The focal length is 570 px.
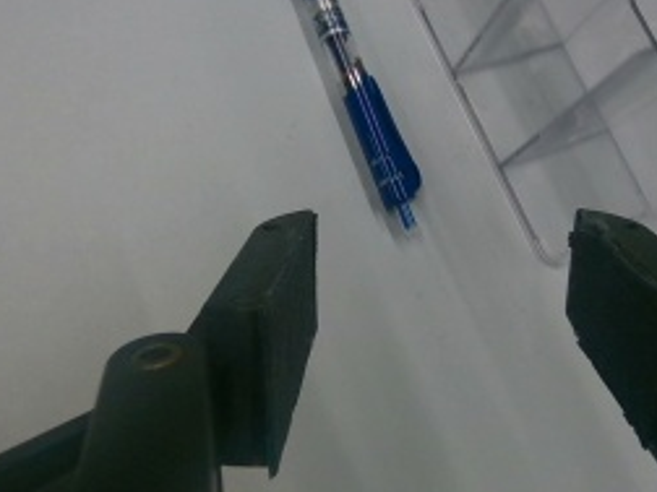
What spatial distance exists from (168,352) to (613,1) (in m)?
0.255

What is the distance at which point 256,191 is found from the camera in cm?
18.7

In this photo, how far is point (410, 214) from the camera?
0.188m

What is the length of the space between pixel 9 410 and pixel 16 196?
5.9 cm

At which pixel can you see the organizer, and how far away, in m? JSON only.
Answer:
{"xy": [647, 76], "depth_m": 0.224}

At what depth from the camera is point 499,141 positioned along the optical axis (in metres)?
0.208

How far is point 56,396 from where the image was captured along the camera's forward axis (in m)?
0.164

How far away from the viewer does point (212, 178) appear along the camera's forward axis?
0.185 meters

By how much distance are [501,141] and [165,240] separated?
0.124 meters

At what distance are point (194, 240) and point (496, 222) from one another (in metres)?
0.104

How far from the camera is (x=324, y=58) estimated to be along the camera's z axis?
0.203 meters

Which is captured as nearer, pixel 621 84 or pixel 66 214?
pixel 66 214

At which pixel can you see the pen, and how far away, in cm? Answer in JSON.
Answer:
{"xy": [355, 92], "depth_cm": 19.2}

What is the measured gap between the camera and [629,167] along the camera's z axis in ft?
0.708

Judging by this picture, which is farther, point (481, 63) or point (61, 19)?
point (481, 63)

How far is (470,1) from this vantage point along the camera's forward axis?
0.222m

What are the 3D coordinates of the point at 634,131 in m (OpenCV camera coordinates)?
(0.127, -0.048, 0.221)

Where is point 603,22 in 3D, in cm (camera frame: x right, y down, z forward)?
(12.1, -9.9, 23.3)
